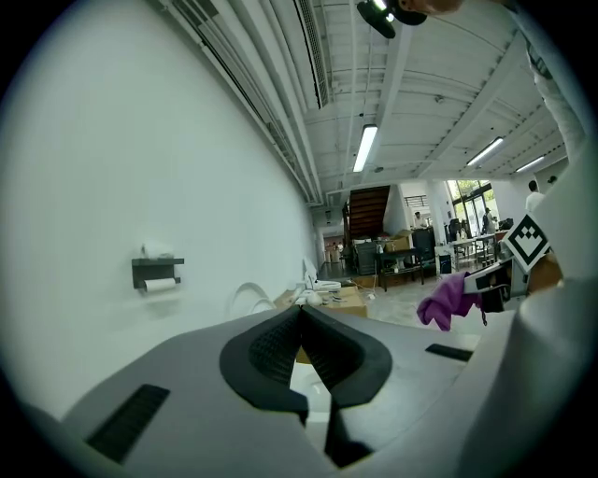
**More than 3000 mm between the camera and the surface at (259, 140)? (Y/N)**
N

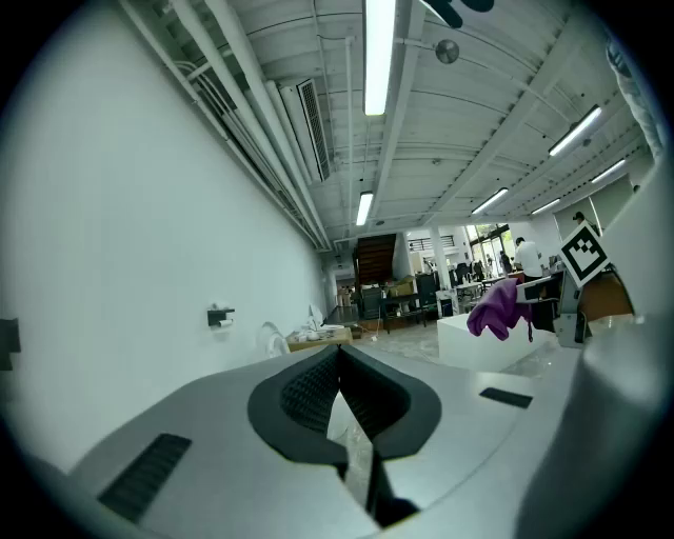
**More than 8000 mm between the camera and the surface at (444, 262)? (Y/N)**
N

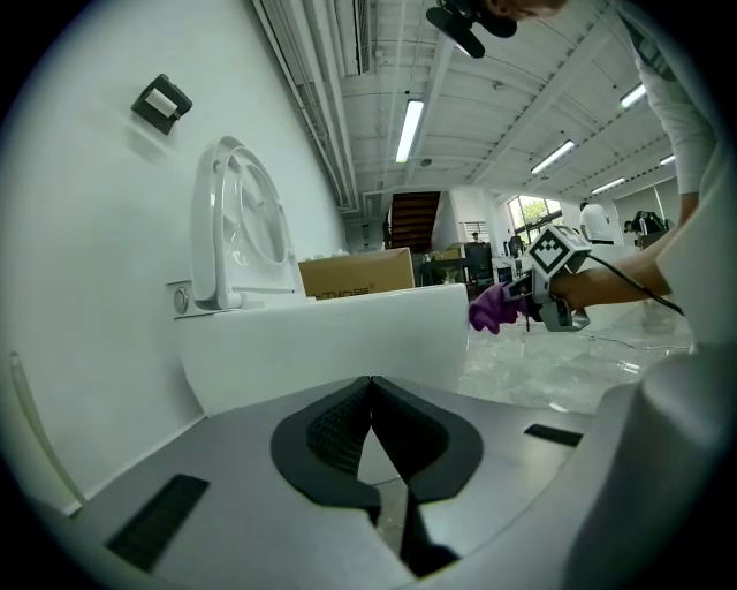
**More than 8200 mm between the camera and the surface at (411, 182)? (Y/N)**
N

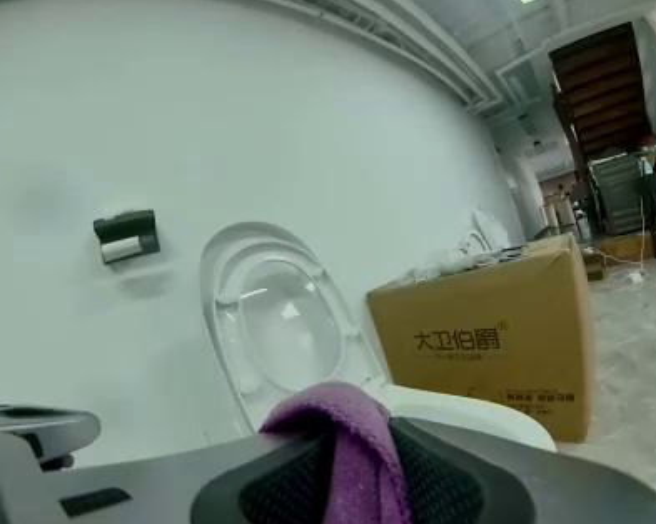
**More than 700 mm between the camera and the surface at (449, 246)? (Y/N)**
Y

